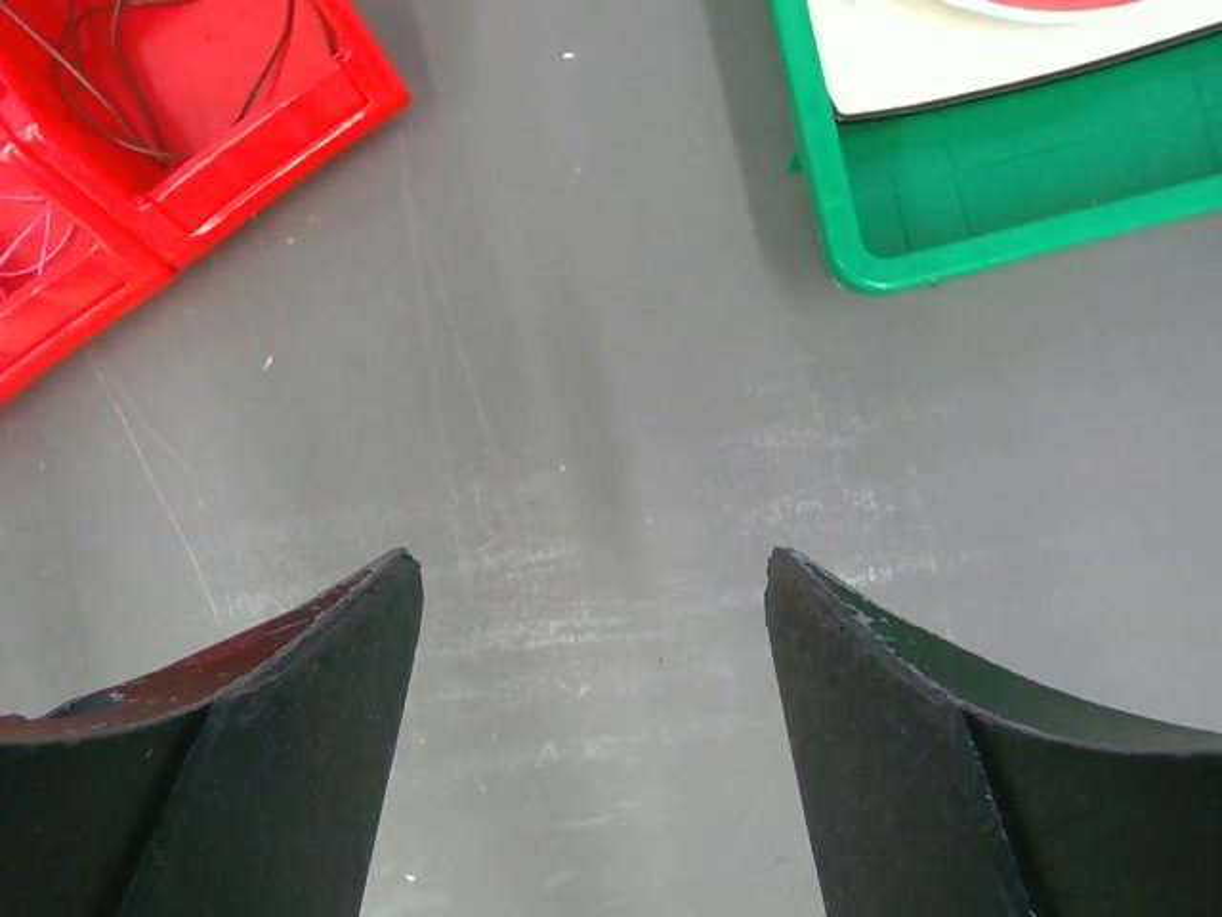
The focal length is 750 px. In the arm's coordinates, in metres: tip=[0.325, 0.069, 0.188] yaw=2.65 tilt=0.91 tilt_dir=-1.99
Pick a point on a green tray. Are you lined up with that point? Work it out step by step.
Green tray: at (936, 195)
Going straight down, the gripper lands at: (633, 524)
Gap right in the image ≈ 0.125 m
Gap up in the image ≈ 0.136 m
Image right, in the arm's axes = (cos(yaw), sin(yaw)) = (cos(2.65), sin(2.65)) = (-0.882, 0.472)
Image up, in the arm's axes = (-sin(yaw), cos(yaw)) = (-0.472, -0.882)
Move = gap right × image right + gap up × image up = 0.125 × (-0.882, 0.472) + 0.136 × (-0.472, -0.882) = (-0.174, -0.061) m
Goal = tip + move = (0.325, 0.069) + (-0.174, -0.061) = (0.151, 0.008) m
Length of the move = √((-0.174)² + (-0.061)²) = 0.184 m
Lined up (within 0.02 m)? 0.184 ≥ 0.02, so no
